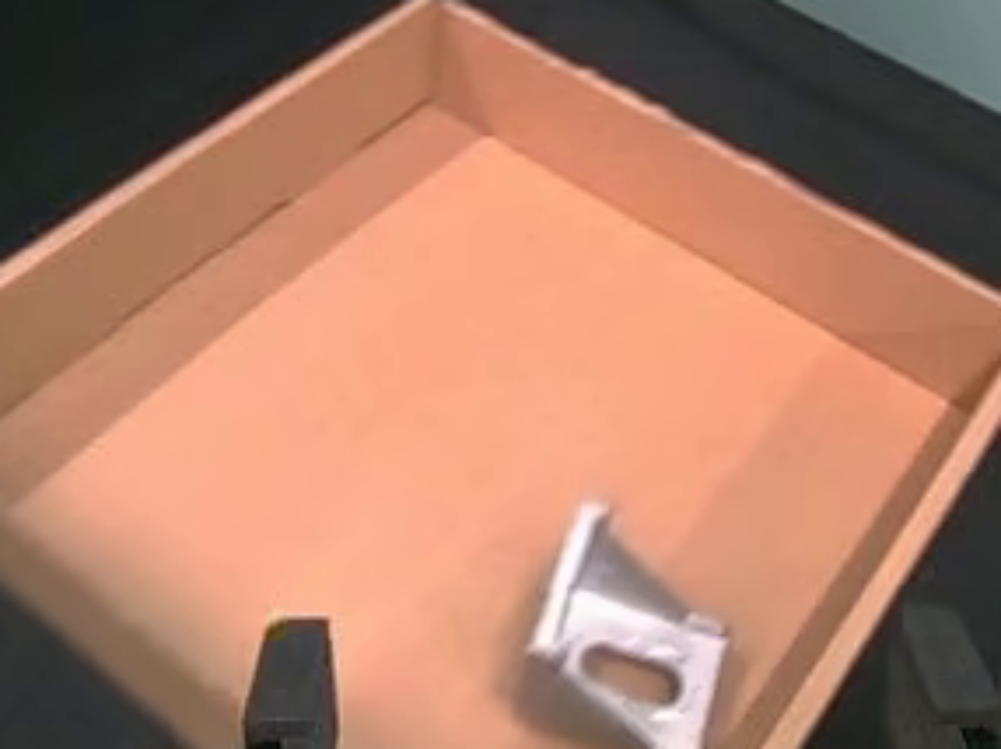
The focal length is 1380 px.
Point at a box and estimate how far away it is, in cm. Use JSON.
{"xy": [446, 295], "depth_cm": 37.8}
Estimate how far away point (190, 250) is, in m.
0.367
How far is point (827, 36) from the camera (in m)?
0.490
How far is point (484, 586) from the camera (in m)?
0.314
